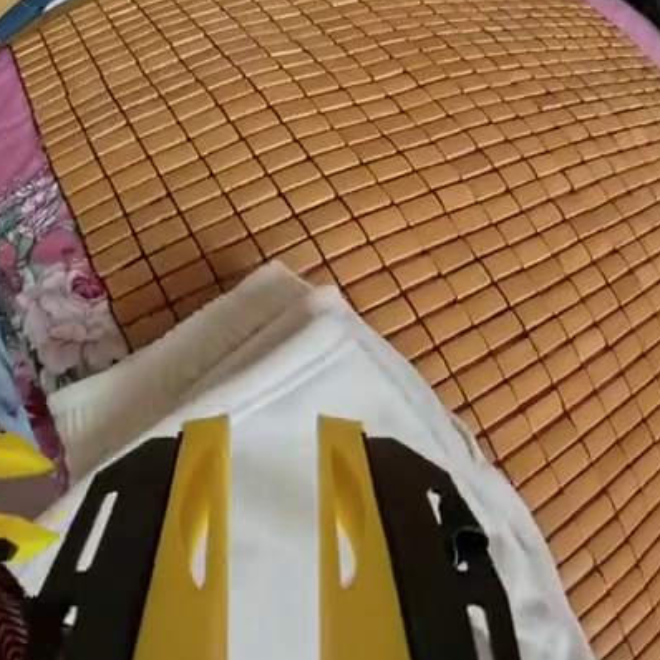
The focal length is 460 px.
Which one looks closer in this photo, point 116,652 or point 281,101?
point 116,652

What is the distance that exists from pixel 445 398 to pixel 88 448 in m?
0.251

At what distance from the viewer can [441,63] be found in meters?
0.487

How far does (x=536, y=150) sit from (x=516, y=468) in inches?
12.89

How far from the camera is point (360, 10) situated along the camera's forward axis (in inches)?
20.08

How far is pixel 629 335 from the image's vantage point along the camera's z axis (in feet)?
1.291

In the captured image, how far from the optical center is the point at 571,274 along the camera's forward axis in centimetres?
40.6

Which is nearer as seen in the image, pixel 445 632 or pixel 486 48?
pixel 445 632

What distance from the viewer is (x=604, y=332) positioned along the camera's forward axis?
389 millimetres

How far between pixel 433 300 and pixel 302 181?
0.484 feet

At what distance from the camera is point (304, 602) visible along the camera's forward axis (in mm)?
242

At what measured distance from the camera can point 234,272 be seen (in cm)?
35.2

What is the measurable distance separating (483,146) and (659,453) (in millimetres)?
330

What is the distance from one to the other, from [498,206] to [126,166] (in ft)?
1.097

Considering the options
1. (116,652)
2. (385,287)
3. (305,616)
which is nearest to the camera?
(116,652)

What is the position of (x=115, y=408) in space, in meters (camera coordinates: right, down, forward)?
(-0.133, 0.046, 0.263)

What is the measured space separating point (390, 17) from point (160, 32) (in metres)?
0.268

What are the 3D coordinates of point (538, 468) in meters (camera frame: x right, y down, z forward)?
(0.163, 0.100, 0.329)

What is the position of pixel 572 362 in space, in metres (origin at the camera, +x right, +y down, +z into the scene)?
(0.208, 0.020, 0.371)

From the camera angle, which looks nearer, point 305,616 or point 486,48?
point 305,616

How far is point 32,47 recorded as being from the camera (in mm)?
441

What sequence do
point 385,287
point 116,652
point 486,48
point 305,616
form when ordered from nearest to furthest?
point 116,652 → point 305,616 → point 385,287 → point 486,48

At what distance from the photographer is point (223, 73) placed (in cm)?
43.2
